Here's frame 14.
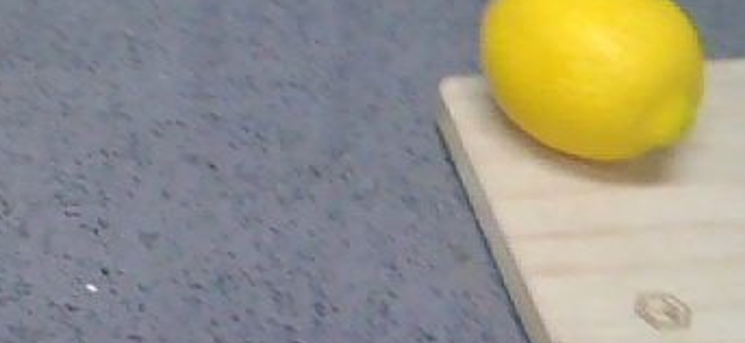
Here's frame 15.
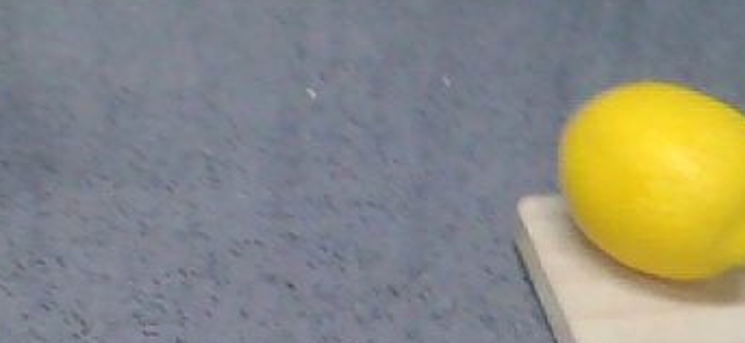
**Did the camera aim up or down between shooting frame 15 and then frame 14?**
Down

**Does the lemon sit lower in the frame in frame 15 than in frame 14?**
Yes

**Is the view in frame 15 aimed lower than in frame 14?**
No

